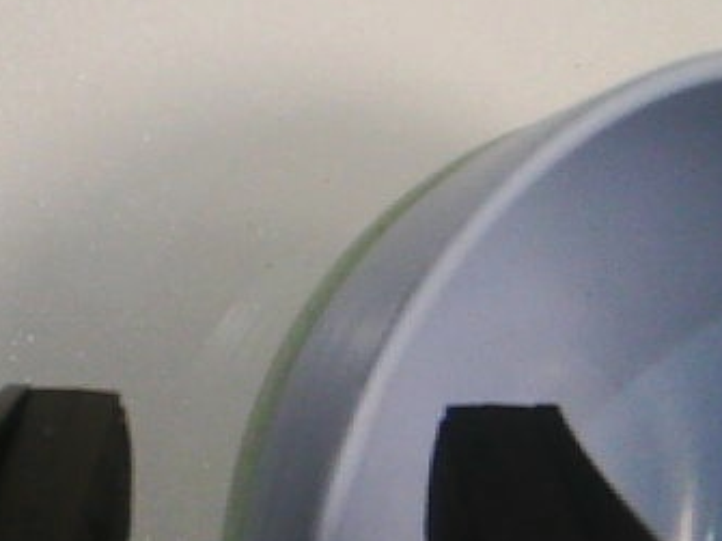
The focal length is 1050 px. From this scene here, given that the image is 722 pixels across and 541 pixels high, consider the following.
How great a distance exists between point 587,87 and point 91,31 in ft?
0.327

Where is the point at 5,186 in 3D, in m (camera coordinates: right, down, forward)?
(-0.065, -0.015, 0.189)

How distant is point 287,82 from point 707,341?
9.0 cm

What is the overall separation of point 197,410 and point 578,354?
6.9 centimetres

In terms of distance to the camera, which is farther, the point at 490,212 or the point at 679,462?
the point at 679,462

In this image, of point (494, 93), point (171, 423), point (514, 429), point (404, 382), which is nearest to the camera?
point (514, 429)

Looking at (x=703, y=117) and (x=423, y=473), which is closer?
(x=703, y=117)

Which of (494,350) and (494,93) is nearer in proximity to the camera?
(494,350)

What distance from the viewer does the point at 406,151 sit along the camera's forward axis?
0.207 metres

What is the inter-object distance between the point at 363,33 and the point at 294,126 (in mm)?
24

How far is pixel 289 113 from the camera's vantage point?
203 mm

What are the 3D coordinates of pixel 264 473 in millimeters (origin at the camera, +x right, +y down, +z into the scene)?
(-12, 24, 128)

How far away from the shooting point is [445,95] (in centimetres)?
21.0

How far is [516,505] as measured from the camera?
0.098 metres

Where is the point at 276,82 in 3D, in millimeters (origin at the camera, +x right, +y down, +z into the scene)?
(-16, -36, 203)

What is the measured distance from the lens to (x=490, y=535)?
0.094 m

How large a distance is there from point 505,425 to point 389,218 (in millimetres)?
95

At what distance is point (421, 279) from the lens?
114 millimetres

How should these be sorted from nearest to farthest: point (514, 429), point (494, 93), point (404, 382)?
point (514, 429)
point (404, 382)
point (494, 93)

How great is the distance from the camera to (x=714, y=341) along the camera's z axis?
0.188 metres

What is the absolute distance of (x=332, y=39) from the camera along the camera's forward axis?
0.206 metres

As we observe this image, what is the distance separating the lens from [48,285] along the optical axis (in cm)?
18.9

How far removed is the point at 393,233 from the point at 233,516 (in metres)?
0.075
